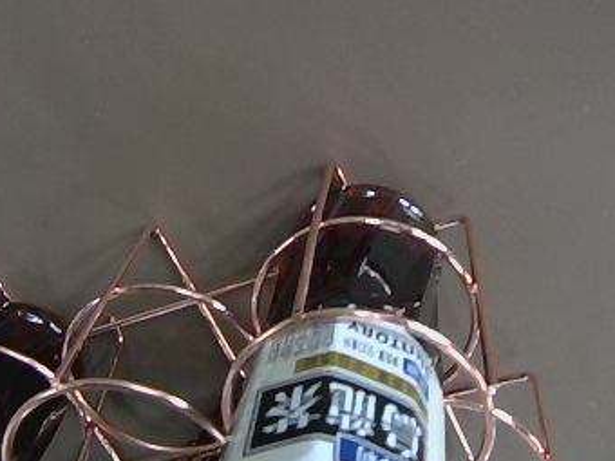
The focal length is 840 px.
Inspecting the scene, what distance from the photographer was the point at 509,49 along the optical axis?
0.324 meters

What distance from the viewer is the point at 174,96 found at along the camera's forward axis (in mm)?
346

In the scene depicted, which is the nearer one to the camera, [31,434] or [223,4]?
[223,4]

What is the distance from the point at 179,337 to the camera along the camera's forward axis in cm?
41.0

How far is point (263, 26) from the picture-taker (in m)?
0.327

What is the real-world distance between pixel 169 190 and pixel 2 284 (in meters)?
0.101

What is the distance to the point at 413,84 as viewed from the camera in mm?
334

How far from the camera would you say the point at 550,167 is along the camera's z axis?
34.8 cm

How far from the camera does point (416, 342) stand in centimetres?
26.2

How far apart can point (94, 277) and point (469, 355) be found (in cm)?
17.8

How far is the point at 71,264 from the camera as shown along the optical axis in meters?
0.394

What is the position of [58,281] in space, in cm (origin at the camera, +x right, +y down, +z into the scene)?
(-11.8, 2.4, 39.9)

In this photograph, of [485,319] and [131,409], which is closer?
[485,319]

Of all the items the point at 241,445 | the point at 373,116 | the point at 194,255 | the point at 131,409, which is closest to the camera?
the point at 241,445

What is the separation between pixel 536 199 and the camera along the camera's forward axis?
356 mm

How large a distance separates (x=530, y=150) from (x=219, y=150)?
13.1 centimetres

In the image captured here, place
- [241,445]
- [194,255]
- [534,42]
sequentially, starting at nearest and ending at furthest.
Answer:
[241,445] → [534,42] → [194,255]

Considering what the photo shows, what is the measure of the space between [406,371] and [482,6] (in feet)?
0.493

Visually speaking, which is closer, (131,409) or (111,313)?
(111,313)

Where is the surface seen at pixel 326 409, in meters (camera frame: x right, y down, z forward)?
(0.005, 0.046, 0.222)

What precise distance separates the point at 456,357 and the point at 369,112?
0.116m

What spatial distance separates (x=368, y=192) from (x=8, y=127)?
0.520 ft

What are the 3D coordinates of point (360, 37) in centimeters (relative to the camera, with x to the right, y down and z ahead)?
(2.1, -7.7, 32.6)
